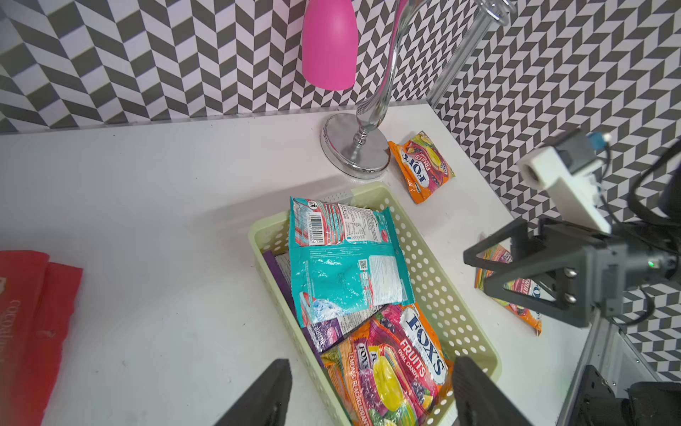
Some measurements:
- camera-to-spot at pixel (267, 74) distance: 40 centimetres
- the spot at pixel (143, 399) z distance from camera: 23 centimetres
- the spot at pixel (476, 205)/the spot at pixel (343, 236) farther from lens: The spot at pixel (476, 205)
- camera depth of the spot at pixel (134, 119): 34 centimetres
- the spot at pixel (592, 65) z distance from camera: 51 centimetres
